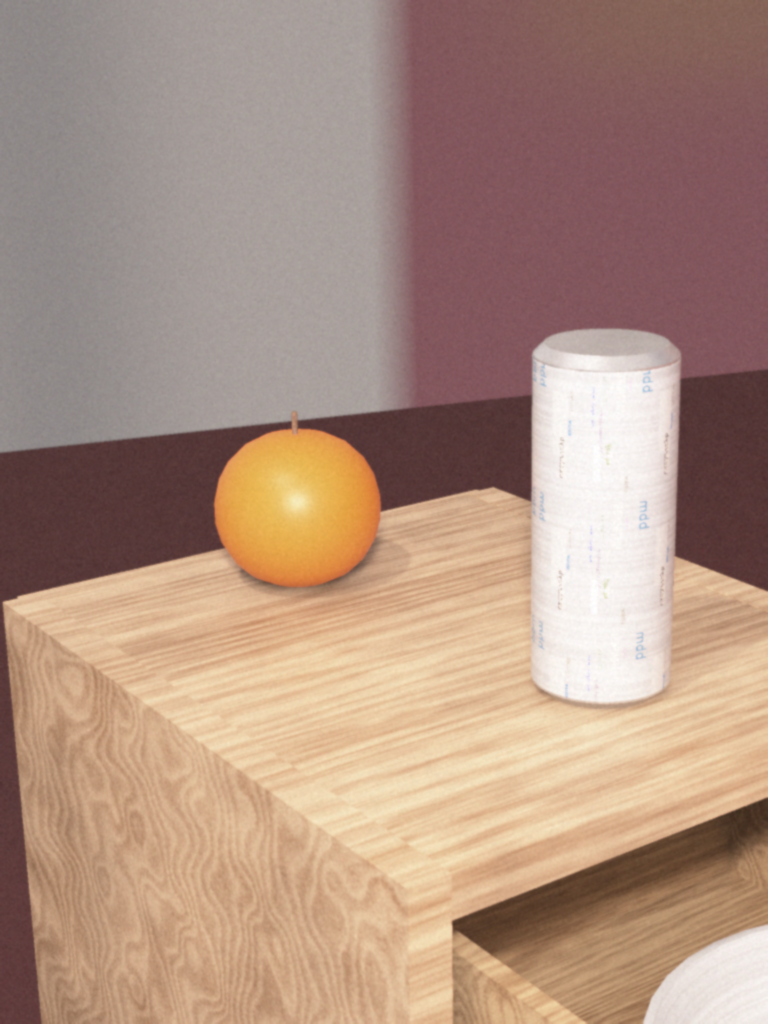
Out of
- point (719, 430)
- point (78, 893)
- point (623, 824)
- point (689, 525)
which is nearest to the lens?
point (623, 824)

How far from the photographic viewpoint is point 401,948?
0.55 metres

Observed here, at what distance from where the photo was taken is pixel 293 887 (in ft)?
1.98

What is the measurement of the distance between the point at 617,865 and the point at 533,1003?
197 mm

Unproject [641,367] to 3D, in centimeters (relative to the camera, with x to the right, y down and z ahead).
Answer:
(8.9, -5.0, 62.2)

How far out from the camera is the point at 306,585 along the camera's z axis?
0.79 m

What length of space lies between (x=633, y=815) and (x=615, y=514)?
10.9 cm

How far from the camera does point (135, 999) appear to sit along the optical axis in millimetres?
744

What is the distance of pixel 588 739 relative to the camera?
0.64 meters

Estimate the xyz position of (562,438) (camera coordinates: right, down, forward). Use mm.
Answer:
(63, -26, 635)

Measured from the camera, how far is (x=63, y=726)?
751 millimetres

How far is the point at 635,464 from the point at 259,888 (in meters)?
0.20

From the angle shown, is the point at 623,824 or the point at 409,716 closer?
the point at 623,824

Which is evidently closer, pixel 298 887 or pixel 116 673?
pixel 298 887

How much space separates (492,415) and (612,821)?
4.94 meters

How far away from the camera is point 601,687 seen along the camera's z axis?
65.7cm

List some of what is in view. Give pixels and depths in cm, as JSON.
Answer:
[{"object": "can", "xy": [603, 515], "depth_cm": 63.7}]

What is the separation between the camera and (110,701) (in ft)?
2.31
